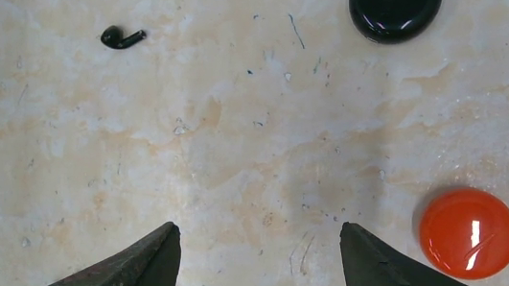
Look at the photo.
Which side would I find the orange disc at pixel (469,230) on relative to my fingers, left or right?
Right.
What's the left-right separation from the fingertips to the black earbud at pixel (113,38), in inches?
4.2 in left.
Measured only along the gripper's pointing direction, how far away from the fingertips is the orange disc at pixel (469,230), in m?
0.024 m.
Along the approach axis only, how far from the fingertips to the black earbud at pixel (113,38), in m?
0.164 m.
